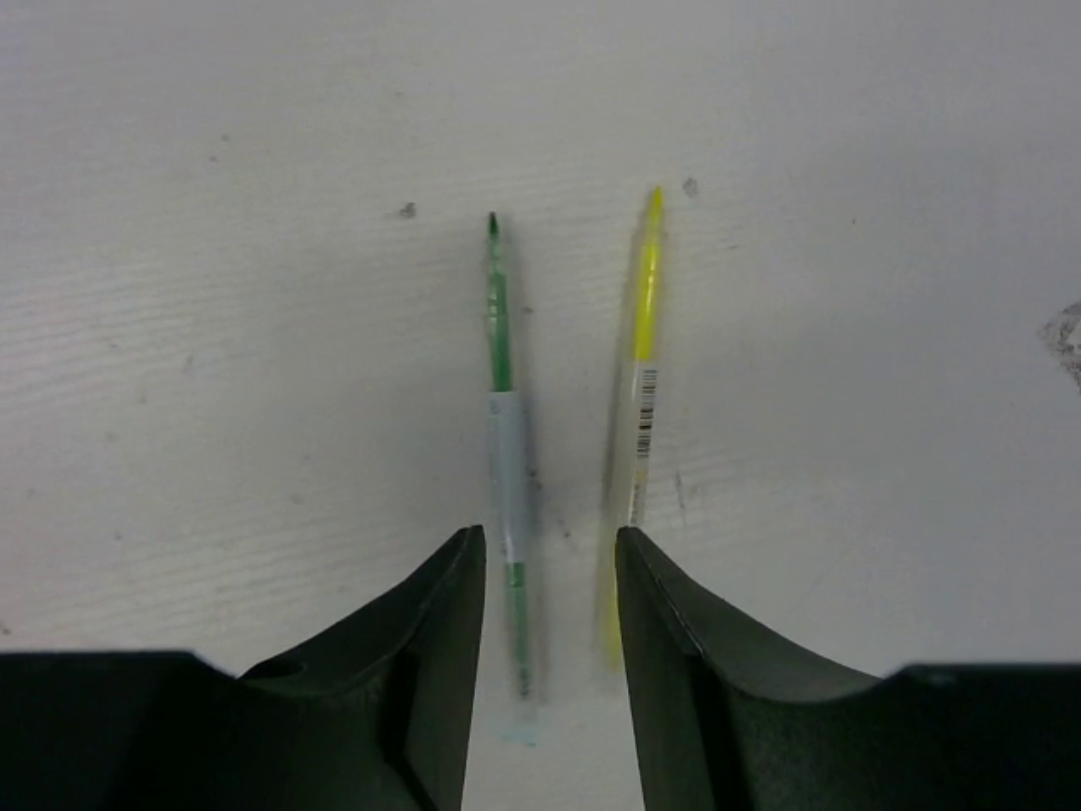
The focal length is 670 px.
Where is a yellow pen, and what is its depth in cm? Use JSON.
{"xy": [632, 435], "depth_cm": 18.7}
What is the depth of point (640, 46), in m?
0.170
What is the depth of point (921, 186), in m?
0.185
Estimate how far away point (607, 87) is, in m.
0.171
